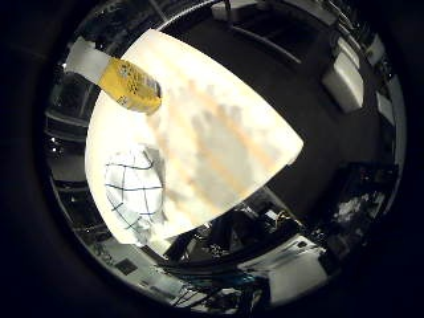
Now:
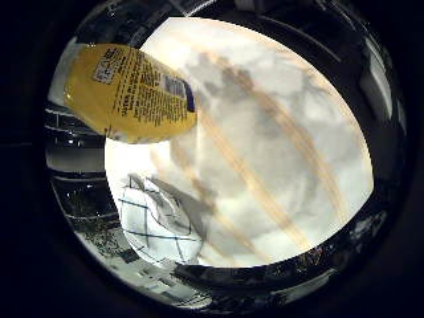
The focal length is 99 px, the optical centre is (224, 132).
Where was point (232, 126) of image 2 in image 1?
[178, 103]
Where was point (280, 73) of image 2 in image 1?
[204, 74]
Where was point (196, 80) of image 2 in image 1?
[163, 81]
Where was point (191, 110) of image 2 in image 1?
[159, 96]
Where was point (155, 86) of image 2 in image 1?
[142, 83]
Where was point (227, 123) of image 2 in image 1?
[176, 102]
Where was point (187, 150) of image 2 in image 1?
[156, 120]
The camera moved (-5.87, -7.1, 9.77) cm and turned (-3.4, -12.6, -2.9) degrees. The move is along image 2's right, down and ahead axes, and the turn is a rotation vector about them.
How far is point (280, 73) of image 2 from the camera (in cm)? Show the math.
Match in image 1: (204, 74)
Lens distortion: too large to triangulate
Estimated depth ≈ 9.3 cm
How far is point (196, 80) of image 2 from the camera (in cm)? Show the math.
Match in image 1: (163, 81)
Lens distortion: too large to triangulate
Estimated depth ≈ 13.4 cm
